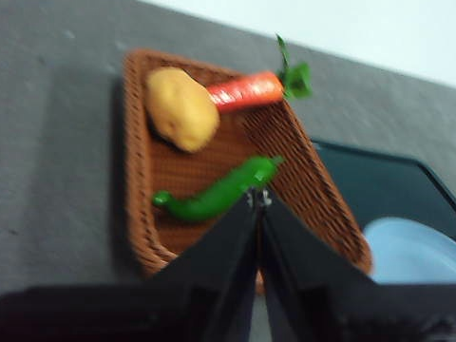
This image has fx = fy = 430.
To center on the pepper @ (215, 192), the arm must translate left.
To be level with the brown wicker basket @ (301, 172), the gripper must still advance 285 mm.
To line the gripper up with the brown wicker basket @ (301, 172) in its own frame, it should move 42 mm to the right and 138 mm down.
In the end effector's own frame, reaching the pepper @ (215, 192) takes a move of 39 mm to the left, 123 mm down and 221 mm forward.
